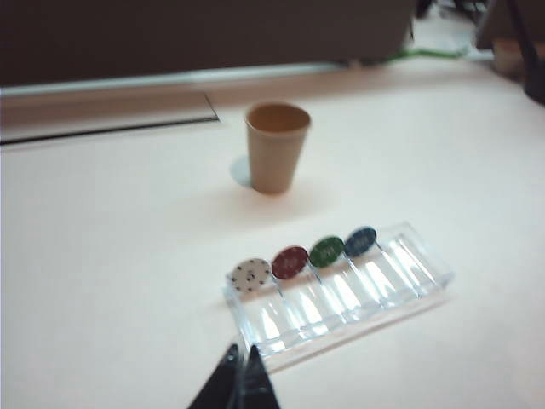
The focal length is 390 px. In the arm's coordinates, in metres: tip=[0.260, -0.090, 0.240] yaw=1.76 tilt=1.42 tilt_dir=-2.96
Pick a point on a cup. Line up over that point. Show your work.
Cup: pixel (277, 147)
Going straight down, the gripper lands: below the picture
Offset right in the picture ≈ 0.007 m
Offset up in the picture ≈ 0.310 m
Picture right, in the arm's axes = (cos(yaw), sin(yaw)) = (cos(1.76), sin(1.76)) = (-0.188, 0.982)
Picture up, in the arm's axes = (-sin(yaw), cos(yaw)) = (-0.982, -0.188)
Move = offset right · picture right + offset up · picture up = 0.007 · (-0.188, 0.982) + 0.310 · (-0.982, -0.188) = (-0.306, -0.051) m
New position = tip + move = (0.260, -0.090) + (-0.306, -0.051) = (-0.046, -0.141) m
Length of the move = √((-0.306)² + (-0.051)²) = 0.310 m
Lined up already (within 0.02 m)? 0.310 ≥ 0.02, so no
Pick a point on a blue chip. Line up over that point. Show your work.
Blue chip: pixel (359, 241)
Going straight down, the gripper lands: below the picture
Offset right in the picture ≈ 0.094 m
Offset up in the picture ≈ 0.235 m
Picture right, in the arm's axes = (cos(yaw), sin(yaw)) = (cos(1.76), sin(1.76)) = (-0.188, 0.982)
Picture up, in the arm's axes = (-sin(yaw), cos(yaw)) = (-0.982, -0.188)
Move = offset right · picture right + offset up · picture up = 0.094 · (-0.188, 0.982) + 0.235 · (-0.982, -0.188) = (-0.248, 0.048) m
New position = tip + move = (0.260, -0.090) + (-0.248, 0.048) = (0.012, -0.042) m
Length of the move = √((-0.248)² + 0.048²) = 0.253 m
Lined up already (within 0.02 m)? 0.253 ≥ 0.02, so no
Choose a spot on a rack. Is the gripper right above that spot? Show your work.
Rack: pixel (341, 294)
Going straight down, the gripper lands: below the picture
Offset right in the picture ≈ 0.072 m
Offset up in the picture ≈ 0.187 m
Picture right, in the arm's axes = (cos(yaw), sin(yaw)) = (cos(1.76), sin(1.76)) = (-0.188, 0.982)
Picture up, in the arm's axes = (-sin(yaw), cos(yaw)) = (-0.982, -0.188)
Move = offset right · picture right + offset up · picture up = 0.072 · (-0.188, 0.982) + 0.187 · (-0.982, -0.188) = (-0.197, 0.036) m
New position = tip + move = (0.260, -0.090) + (-0.197, 0.036) = (0.063, -0.054) m
Length of the move = √((-0.197)² + 0.036²) = 0.200 m
Lined up (within 0.02 m)? 0.200 ≥ 0.02, so no
